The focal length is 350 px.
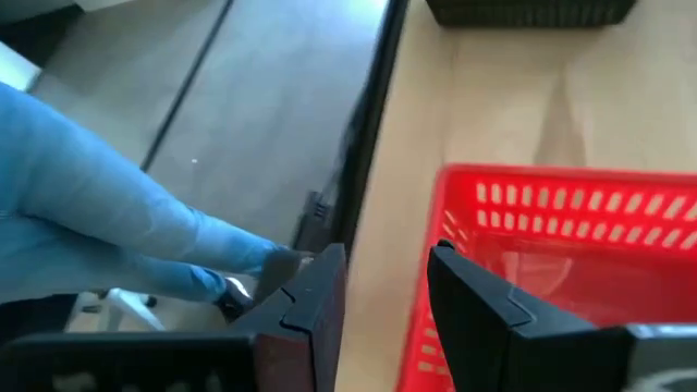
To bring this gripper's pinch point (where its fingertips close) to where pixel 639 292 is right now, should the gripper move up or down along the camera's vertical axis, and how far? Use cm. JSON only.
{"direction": "down", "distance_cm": 2.8}

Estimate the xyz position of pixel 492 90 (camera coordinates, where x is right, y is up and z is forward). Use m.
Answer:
(0.100, 0.077, 0.254)

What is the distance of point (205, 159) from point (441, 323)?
1613 millimetres

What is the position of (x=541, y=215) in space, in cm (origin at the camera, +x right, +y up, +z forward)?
(9.4, -0.9, 17.7)

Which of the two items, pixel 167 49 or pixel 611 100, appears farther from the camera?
pixel 167 49

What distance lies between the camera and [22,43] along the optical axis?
111.73 inches

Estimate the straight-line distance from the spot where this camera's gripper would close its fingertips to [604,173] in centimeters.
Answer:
10.8

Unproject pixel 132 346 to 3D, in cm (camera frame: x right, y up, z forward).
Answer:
(-2.2, -1.5, 3.4)

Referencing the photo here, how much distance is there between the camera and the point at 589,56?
0.792ft

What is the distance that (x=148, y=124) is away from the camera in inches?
71.65

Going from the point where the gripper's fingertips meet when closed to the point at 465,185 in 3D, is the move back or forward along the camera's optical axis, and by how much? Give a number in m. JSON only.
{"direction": "forward", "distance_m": 0.065}

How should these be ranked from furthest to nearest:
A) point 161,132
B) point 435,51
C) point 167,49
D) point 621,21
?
point 167,49 > point 161,132 > point 435,51 > point 621,21

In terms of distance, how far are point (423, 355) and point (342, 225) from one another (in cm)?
10.9

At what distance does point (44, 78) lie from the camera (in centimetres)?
253.9

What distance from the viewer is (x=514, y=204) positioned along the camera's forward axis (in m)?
0.176

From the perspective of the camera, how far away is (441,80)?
275 mm

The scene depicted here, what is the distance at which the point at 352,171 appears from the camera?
25.9 centimetres

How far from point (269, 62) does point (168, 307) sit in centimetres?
118.2

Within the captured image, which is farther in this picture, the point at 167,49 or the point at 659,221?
the point at 167,49

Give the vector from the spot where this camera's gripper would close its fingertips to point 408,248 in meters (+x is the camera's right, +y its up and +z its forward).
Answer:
(0.023, -0.014, 0.113)

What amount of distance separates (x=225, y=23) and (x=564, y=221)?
2280mm

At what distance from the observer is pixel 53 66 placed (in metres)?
2.568

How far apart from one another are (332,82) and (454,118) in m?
1.326

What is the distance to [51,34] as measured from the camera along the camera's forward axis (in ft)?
9.328

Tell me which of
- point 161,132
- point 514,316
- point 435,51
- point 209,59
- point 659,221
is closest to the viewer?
point 514,316

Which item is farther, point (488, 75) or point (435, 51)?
point (435, 51)

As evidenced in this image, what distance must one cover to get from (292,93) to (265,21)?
25.14 inches
